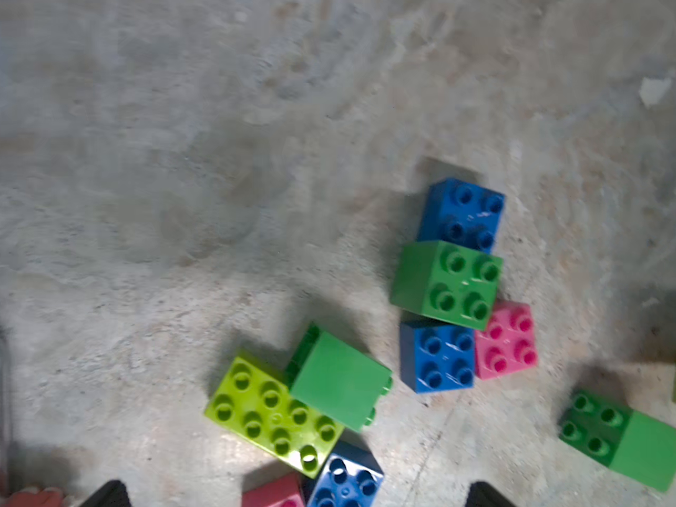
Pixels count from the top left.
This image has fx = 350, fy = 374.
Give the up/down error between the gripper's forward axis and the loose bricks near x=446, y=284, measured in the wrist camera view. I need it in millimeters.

20 up

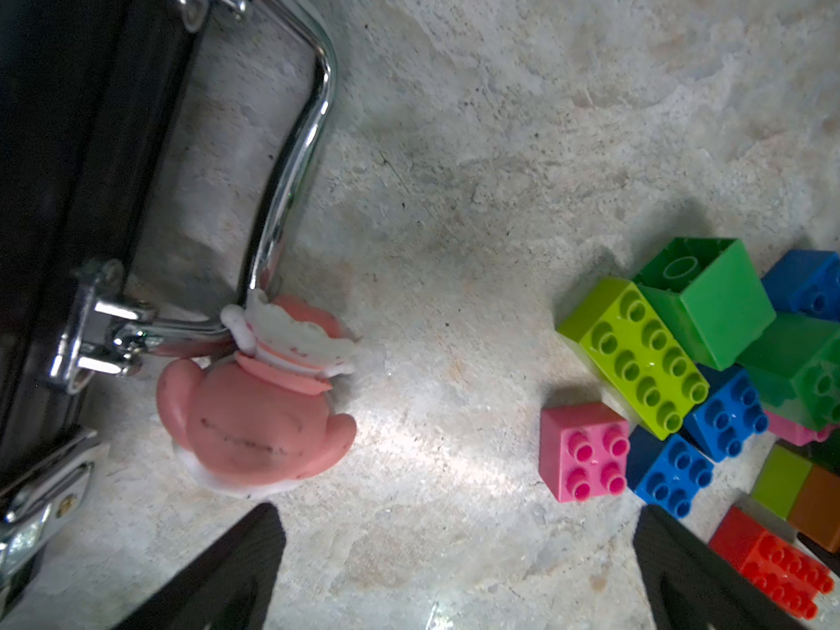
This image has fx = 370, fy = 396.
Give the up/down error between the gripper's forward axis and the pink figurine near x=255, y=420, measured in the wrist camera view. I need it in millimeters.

13 up

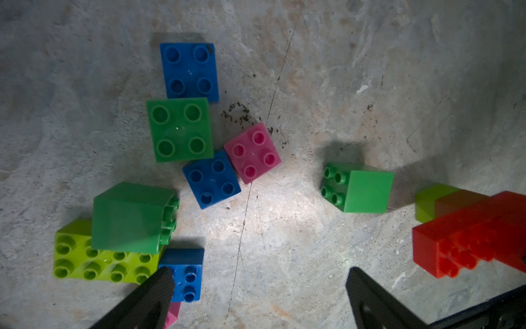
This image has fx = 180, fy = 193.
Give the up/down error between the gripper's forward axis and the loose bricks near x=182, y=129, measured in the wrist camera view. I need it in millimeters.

59 up

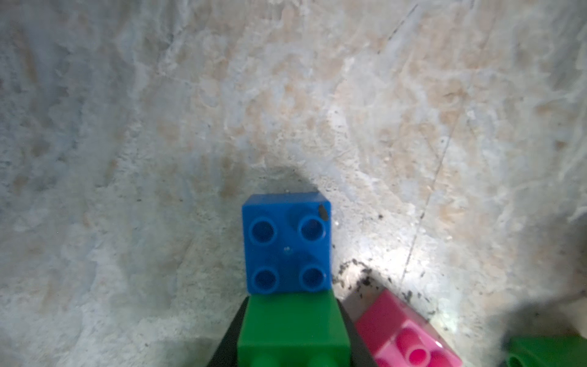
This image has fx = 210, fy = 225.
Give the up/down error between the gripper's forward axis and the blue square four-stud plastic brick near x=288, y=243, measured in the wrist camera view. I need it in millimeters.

36 up

